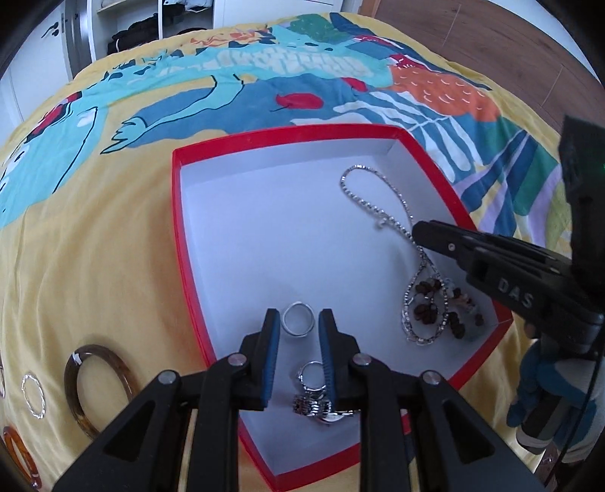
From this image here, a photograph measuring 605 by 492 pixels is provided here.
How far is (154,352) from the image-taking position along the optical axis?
110 millimetres

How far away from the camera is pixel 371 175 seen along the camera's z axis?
196mm

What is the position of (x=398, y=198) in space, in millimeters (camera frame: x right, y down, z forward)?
(89, -51, 191)

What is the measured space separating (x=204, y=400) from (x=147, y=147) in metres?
0.23

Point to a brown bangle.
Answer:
(95,386)

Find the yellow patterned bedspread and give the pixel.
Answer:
(95,246)

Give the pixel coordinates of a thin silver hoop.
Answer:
(33,396)

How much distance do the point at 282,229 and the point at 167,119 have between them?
0.20 m

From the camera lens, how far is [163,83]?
25.5 cm

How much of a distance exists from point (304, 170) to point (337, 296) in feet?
0.34

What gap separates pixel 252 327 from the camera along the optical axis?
5.06 inches

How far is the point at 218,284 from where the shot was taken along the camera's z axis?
0.14 metres

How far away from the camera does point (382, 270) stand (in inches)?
6.28

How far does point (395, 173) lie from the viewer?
0.20m

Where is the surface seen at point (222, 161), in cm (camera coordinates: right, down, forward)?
(-5.5, -6.7, 15.0)

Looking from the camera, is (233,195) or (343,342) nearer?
(343,342)

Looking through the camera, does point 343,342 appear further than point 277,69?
No

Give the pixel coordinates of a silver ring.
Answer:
(299,319)

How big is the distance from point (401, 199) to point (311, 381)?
16.6cm

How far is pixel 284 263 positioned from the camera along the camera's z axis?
149mm

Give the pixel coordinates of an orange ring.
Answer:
[21,458]

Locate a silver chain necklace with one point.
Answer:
[363, 201]
